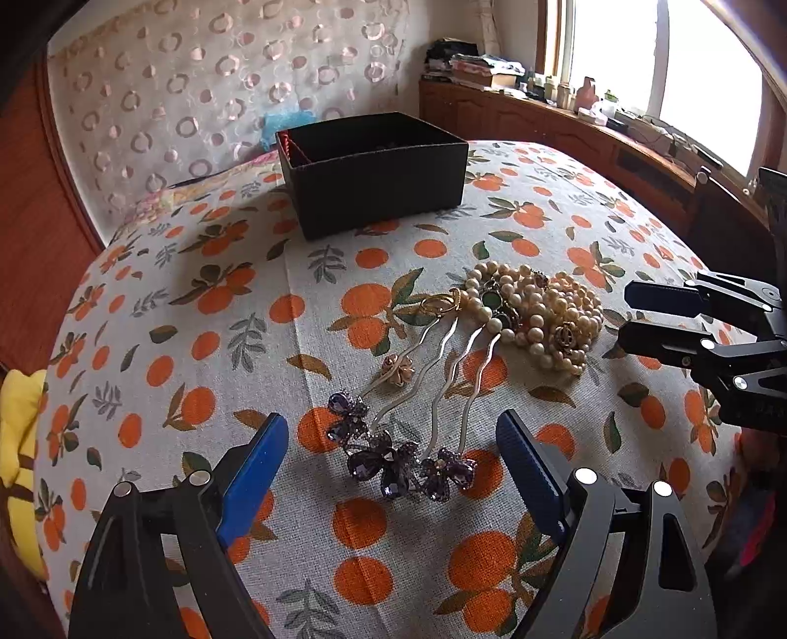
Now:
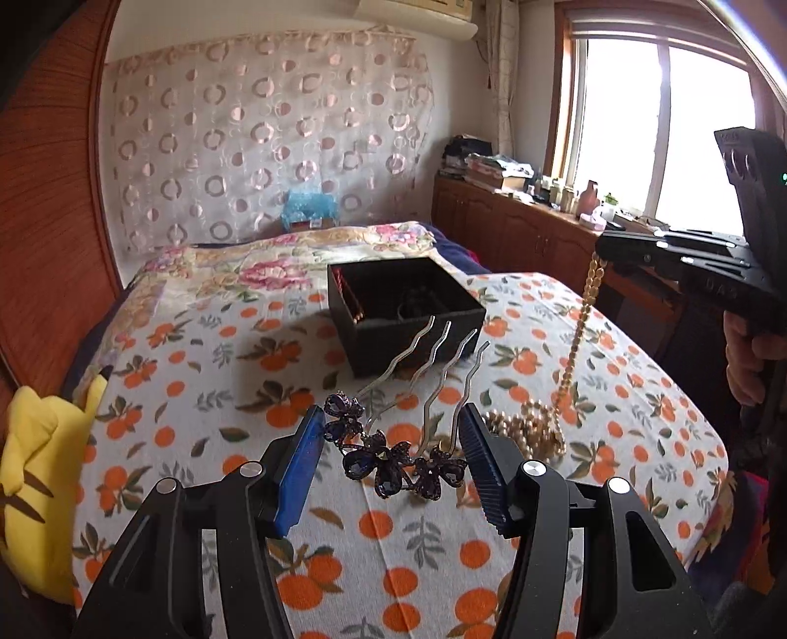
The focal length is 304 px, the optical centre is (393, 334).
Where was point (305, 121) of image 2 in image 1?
[271, 45]
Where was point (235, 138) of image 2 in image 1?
[200, 77]
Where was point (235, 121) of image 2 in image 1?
[197, 61]
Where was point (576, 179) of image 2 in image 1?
[571, 77]
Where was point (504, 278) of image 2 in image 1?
[496, 143]
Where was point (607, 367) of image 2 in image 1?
[629, 233]
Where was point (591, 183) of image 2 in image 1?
[588, 79]
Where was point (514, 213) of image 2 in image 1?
[506, 109]
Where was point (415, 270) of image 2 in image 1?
[382, 127]
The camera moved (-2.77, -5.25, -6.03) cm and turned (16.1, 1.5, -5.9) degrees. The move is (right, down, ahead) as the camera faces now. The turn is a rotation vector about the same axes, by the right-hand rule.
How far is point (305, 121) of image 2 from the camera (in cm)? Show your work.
In image 1: (271, 45)
Lens distortion: too large to triangulate
Depth by eye ≈ 155.4 cm
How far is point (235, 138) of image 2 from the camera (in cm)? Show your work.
In image 1: (200, 77)
Lens distortion: too large to triangulate
Depth by eye ≈ 141.8 cm
